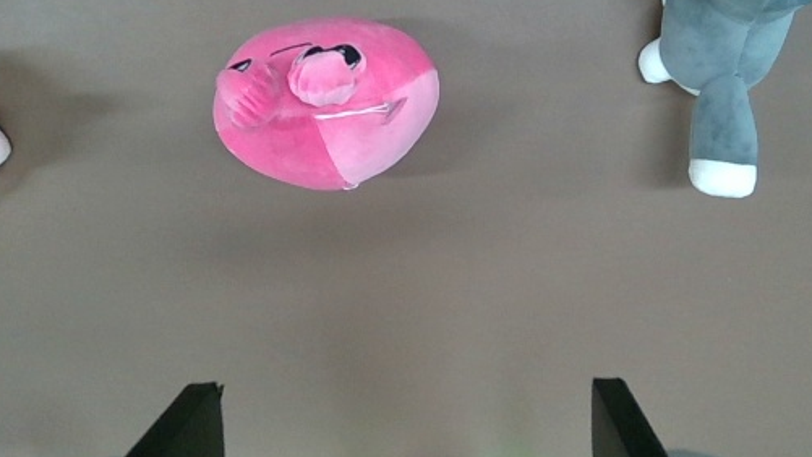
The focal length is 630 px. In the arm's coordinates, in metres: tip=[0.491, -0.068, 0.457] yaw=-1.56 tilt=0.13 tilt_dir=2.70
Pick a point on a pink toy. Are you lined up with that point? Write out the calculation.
Pink toy: pixel (324, 99)
Where the gripper would land: (459, 115)
Gap right in the image ≈ -0.087 m
Gap up in the image ≈ 0.041 m
Image right, in the arm's axes = (cos(yaw), sin(yaw)) = (cos(-1.56), sin(-1.56)) = (0.011, -1.000)
Image up, in the arm's axes = (-sin(yaw), cos(yaw)) = (1.000, 0.011)
Move = gap right × image right + gap up × image up = -0.087 × (0.011, -1.000) + 0.041 × (1.000, 0.011) = (0.040, 0.087) m
Goal = tip + move = (0.491, -0.068) + (0.040, 0.087) = (0.531, 0.019) m
Distance to move = √(0.040² + 0.087²) = 0.096 m
Lined up (within 0.02 m)? 0.096 ≥ 0.02, so no
